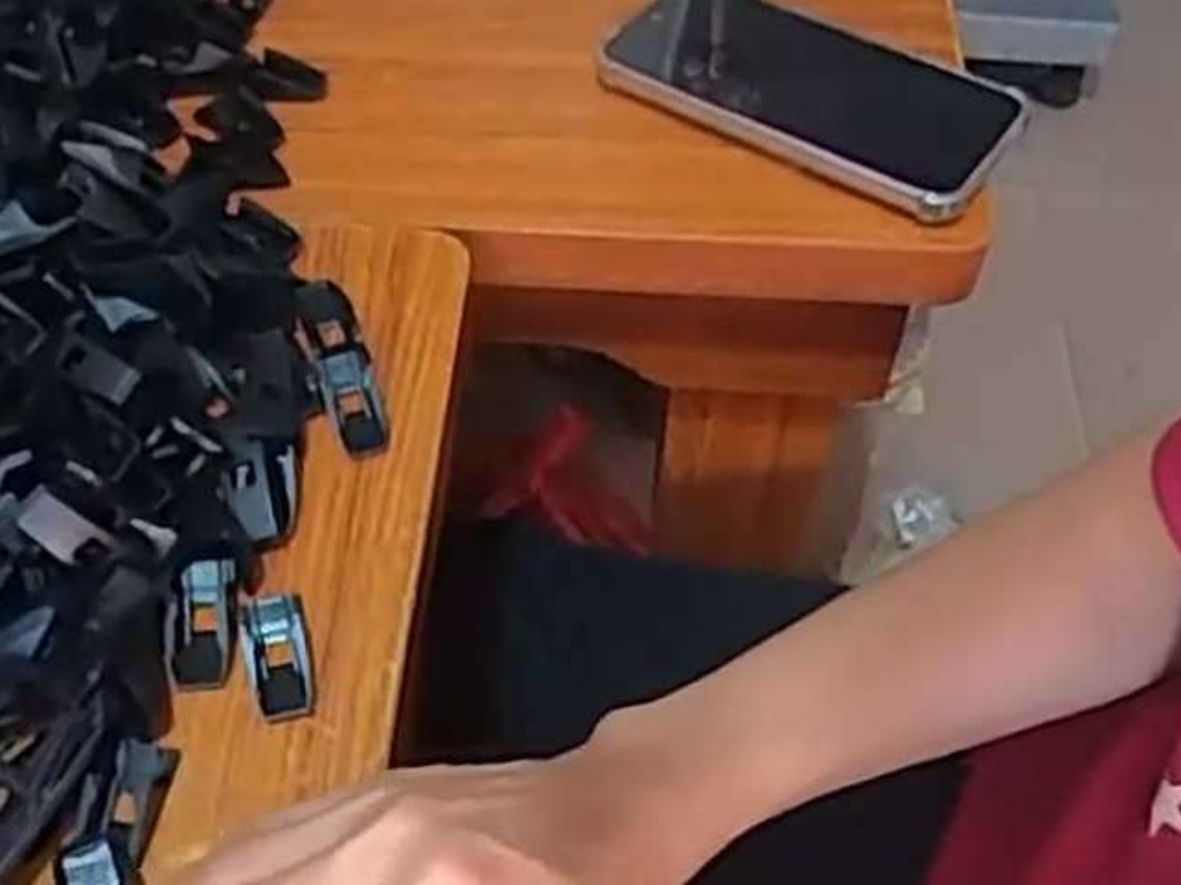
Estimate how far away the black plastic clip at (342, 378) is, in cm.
47.6
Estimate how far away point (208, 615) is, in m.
0.41
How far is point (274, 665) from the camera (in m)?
0.40
